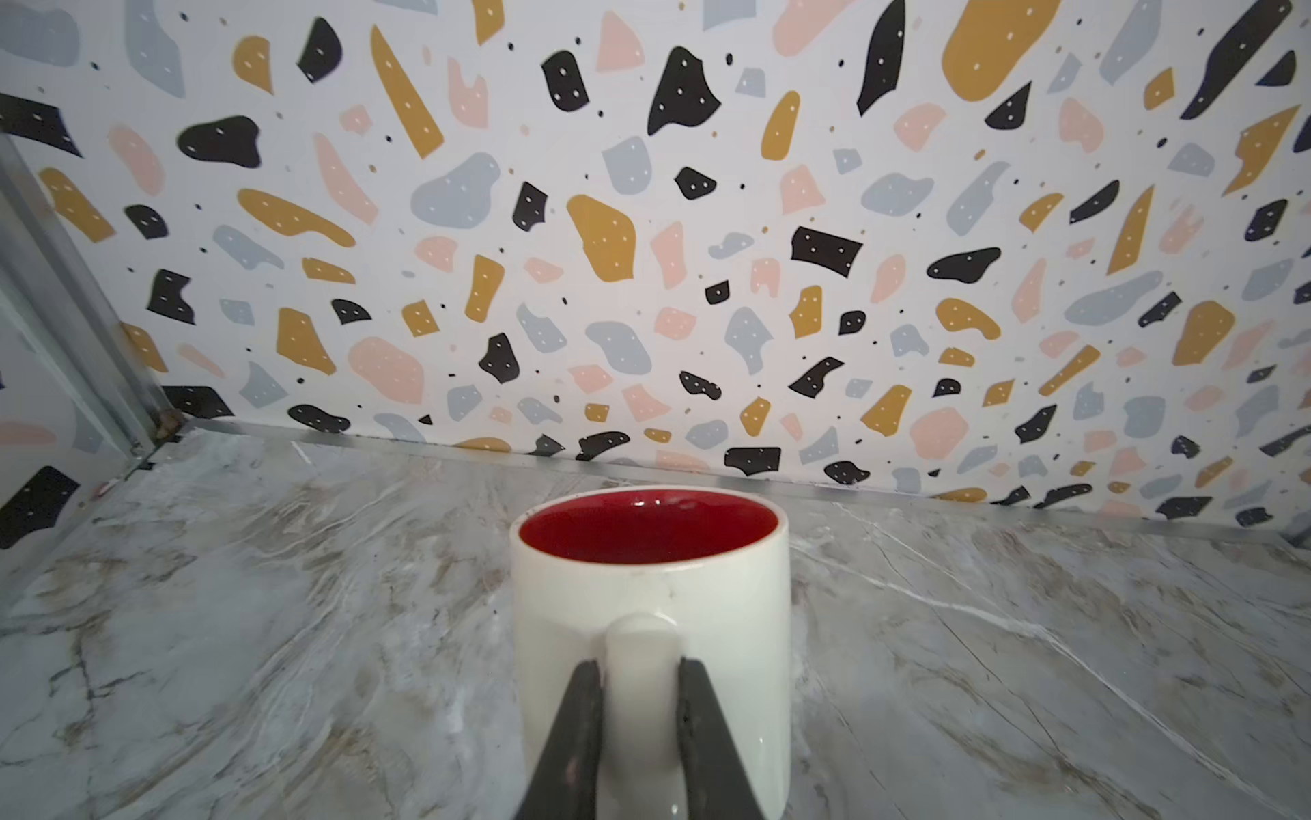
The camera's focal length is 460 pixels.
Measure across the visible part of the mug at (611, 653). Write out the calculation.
Real size ≈ 7.1 cm
Edges: (515, 654), (789, 652)
Size in pixels = √((789 - 515)² + (654 - 652)²) = 274 px
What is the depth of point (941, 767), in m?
0.280
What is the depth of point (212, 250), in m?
0.311
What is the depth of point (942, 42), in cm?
26.3
